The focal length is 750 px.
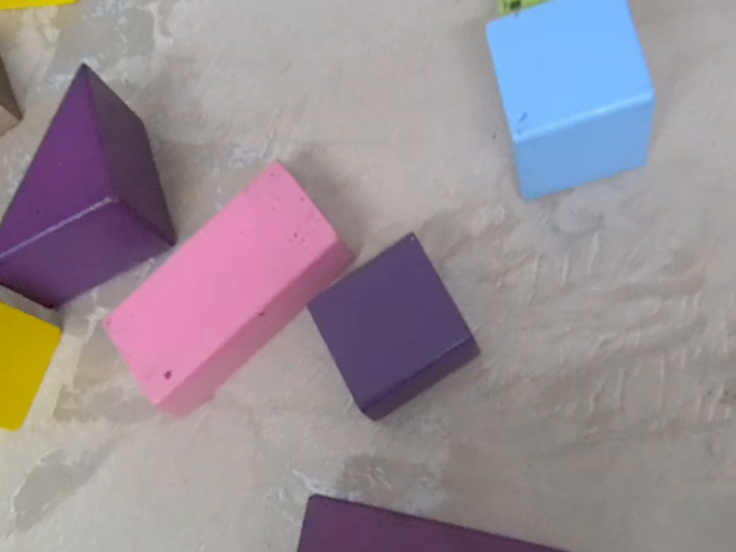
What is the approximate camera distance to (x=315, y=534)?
16.5cm

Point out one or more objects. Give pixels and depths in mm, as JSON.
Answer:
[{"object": "pink bar", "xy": [227, 286], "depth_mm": 192}, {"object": "purple cube", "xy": [391, 325], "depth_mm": 176}, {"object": "purple wedge", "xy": [82, 191], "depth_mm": 196}]

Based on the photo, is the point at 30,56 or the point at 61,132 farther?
the point at 30,56

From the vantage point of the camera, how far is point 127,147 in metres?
0.216

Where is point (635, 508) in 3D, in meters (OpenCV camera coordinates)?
(0.060, 0.049, 0.160)

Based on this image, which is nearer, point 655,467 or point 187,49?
point 655,467

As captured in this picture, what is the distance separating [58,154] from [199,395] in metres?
0.069

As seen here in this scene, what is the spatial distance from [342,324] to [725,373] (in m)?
0.088

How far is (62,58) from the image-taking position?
25.6 centimetres

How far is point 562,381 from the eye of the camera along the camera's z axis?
0.175 m

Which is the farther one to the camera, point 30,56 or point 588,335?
point 30,56

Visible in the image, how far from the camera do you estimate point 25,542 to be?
0.201 meters

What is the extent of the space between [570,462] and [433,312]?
4.5 cm

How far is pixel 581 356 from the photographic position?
175 mm

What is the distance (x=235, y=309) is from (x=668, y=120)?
0.381 ft

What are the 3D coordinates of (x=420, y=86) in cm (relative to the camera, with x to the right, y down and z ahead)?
(1.5, -4.7, 21.3)

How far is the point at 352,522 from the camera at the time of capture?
0.163 meters

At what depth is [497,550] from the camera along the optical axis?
15.3cm
